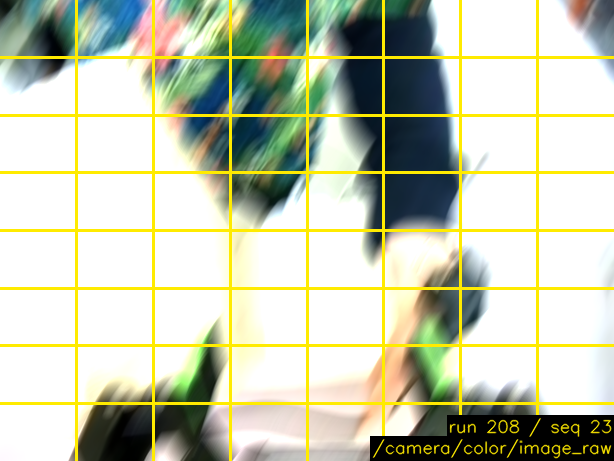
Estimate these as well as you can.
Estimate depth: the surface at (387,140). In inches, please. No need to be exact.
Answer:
12 in
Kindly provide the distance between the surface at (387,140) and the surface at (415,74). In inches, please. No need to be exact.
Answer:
3 in
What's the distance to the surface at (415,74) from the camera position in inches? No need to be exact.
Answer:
11 in
